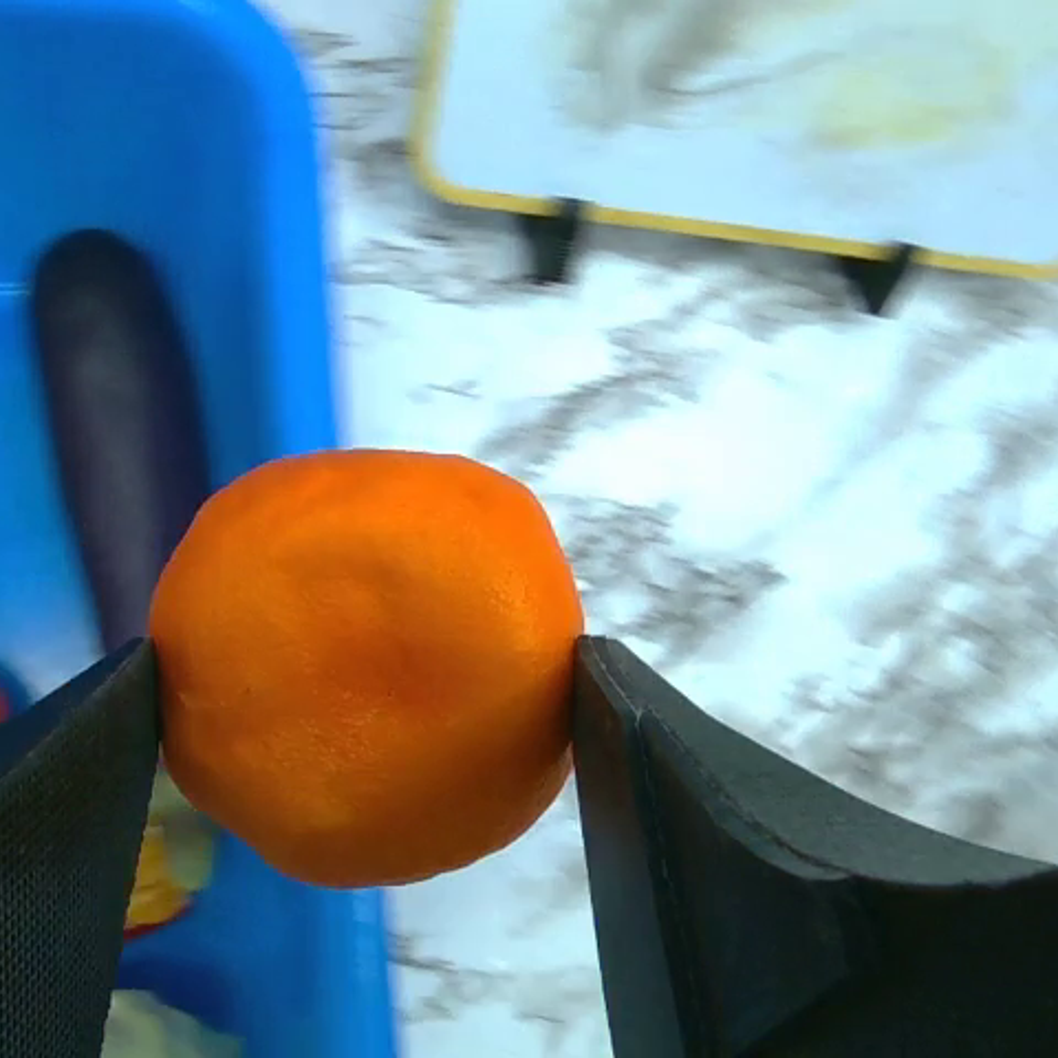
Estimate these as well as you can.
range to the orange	134 mm
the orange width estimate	60 mm
